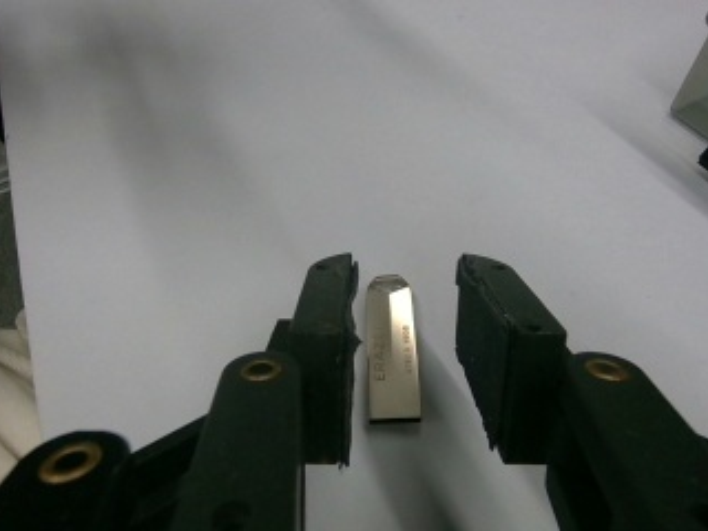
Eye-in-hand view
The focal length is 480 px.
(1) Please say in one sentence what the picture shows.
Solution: The picture shows a black gripper with its two fingers on either side of a small silver metal stick on a white surface.
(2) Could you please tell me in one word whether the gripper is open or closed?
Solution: Open
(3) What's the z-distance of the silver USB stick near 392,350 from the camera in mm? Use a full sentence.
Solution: The camera is separated from the silver USB stick near 392,350 by 119 millimetres.
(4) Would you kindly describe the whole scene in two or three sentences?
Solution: A black two-fingered gripper reaches in from the bottom of the view, with a small, shiny metal object lying between its fingers on a plain white surface. Part of a grey object shows at the right edge, and some cream-coloured material is visible at the lower left. Soft shadows fall across the white surface.
